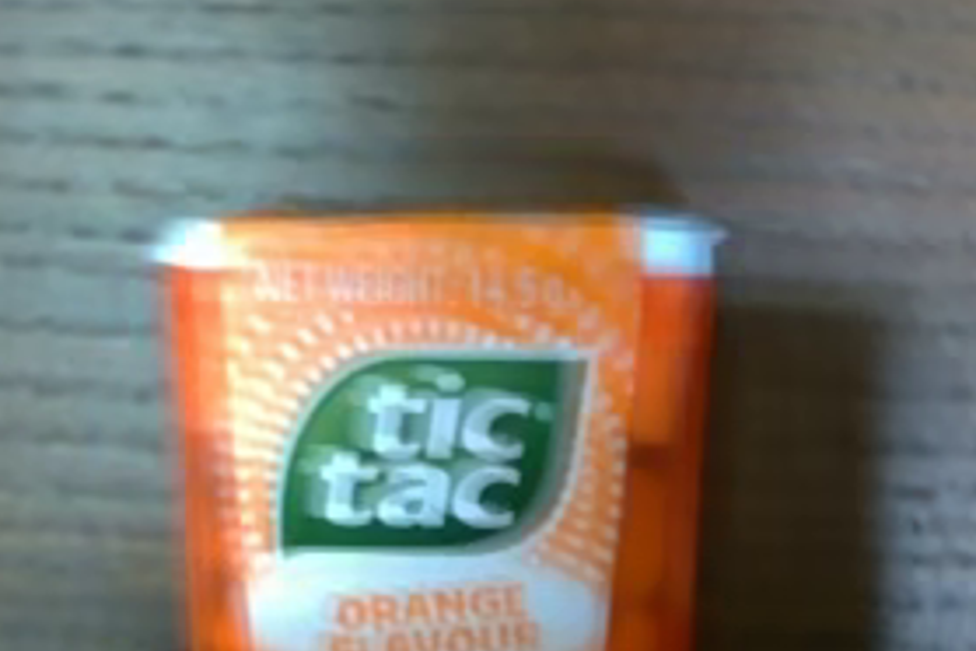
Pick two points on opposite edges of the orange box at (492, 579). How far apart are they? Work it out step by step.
Actual span ≈ 3.6 cm
Edge pixels: (187, 579), (690, 579)
Span in pixels = 690 - 187 = 503 px
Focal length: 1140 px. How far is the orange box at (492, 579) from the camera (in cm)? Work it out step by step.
Depth = focal length × actual span / span in pixels = 1140 × 3.6 / 503 = 8.2 cm
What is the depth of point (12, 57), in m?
0.092
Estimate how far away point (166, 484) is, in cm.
9.7
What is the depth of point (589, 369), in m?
0.077
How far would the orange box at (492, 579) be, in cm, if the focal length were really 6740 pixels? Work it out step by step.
Depth = focal length × actual span / span in pixels = 6740 × 3.6 / 503 = 48.2 cm
